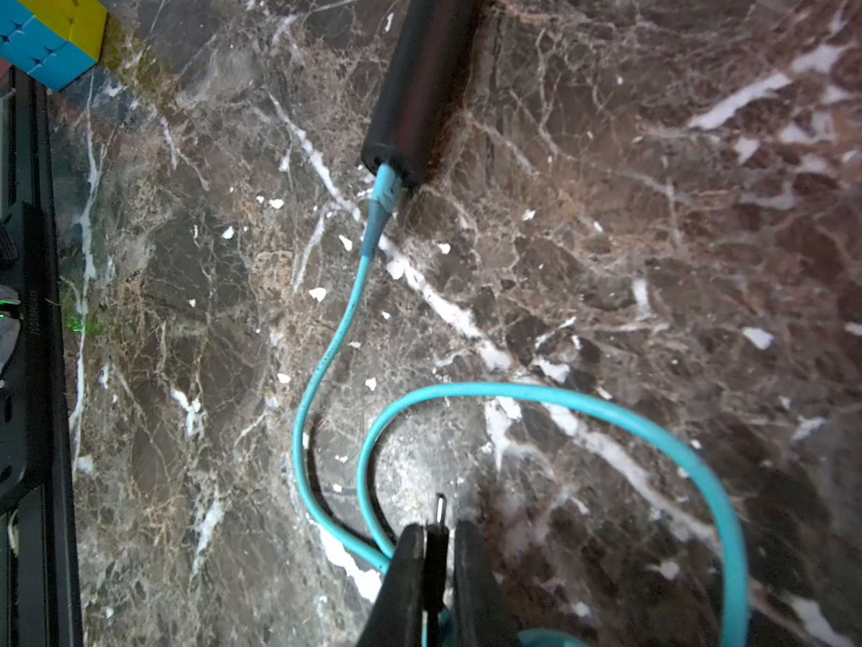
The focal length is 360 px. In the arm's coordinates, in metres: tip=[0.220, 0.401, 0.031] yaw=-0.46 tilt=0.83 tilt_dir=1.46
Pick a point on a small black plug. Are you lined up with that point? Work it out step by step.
Small black plug: pixel (437, 551)
Spot straight below the gripper: (436, 539)
Gap right in the picture ≈ 0.002 m
Gap up in the picture ≈ -0.001 m
Picture right, in the arm's axes = (cos(yaw), sin(yaw)) = (cos(-0.46), sin(-0.46)) = (0.896, -0.444)
Picture up, in the arm's axes = (-sin(yaw), cos(yaw)) = (0.444, 0.896)
Move = gap right * picture right + gap up * picture up = 0.002 * (0.896, -0.444) + (-0.001) * (0.444, 0.896) = (0.001, -0.002) m
New position = tip + move = (0.220, 0.401) + (0.001, -0.002) = (0.221, 0.399) m
Length of the move = sqrt(0.001^2 + (-0.002)^2) = 0.002 m
Lined up (within 0.02 m)? 0.002 < 0.02, so yes
